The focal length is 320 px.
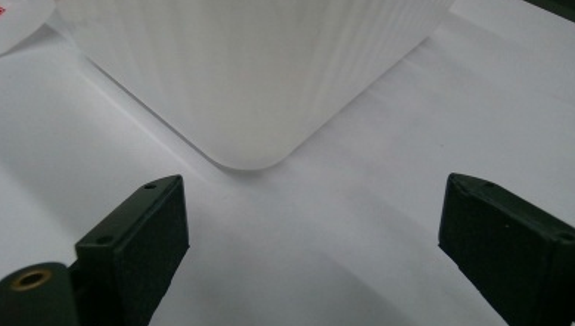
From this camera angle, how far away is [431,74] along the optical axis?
0.727 ft

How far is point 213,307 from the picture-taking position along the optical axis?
0.347 ft

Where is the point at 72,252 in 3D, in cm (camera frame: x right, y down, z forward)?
(-7.2, 3.0, 10.6)

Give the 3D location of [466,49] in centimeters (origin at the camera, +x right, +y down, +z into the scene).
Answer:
(14.2, -9.0, 25.5)

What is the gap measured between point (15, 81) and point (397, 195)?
7.31 inches

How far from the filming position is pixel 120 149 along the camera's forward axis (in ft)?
0.447

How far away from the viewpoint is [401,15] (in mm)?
146

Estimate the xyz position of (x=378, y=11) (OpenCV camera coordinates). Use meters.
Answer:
(0.033, -0.055, 0.117)

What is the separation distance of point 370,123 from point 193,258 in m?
0.117

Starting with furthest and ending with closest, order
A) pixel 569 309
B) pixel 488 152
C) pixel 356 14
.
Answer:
1. pixel 488 152
2. pixel 356 14
3. pixel 569 309

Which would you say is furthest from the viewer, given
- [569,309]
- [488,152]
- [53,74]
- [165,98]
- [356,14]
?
[488,152]

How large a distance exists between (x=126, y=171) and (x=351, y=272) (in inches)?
3.89

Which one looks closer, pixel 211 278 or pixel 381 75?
pixel 211 278

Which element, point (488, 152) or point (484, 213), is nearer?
point (484, 213)

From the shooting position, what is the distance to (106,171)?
128mm

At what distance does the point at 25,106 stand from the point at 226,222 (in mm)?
104

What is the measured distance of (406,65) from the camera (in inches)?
8.74

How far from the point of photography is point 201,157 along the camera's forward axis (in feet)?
0.466

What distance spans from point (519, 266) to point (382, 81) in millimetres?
153

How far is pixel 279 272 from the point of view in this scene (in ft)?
0.385

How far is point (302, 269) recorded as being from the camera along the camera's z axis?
0.394 ft

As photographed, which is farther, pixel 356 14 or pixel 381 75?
pixel 381 75

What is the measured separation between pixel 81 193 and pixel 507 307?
0.140 m
